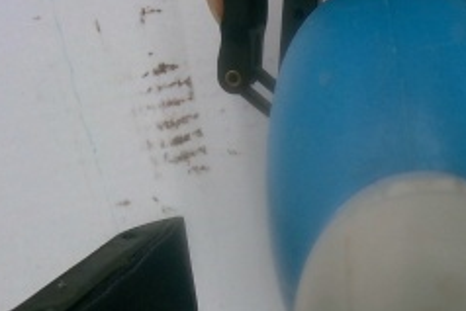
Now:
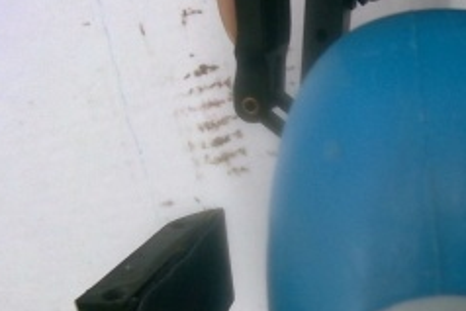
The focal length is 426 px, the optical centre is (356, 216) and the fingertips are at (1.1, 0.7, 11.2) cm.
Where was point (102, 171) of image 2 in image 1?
[53, 169]
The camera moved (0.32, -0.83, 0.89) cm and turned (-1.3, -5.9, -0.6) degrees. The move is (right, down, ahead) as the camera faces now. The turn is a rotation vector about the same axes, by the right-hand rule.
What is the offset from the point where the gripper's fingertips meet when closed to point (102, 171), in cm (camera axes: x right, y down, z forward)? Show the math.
Same point in image 1: (53, 169)
Lens distortion: small, but the parallax is too slight for a reliable depth
Estimated depth ≈ 29.8 cm
Right of the camera ≈ -18.0 cm
Down from the camera ≈ -3.2 cm
From the fingertips = (right, down, depth) − fingertips = (-18.0, -3.2, 29.8) − (1.1, 0.7, 11.2) = (-19.1, -3.9, 18.6) cm
Would the fingertips close on that exact spot? no
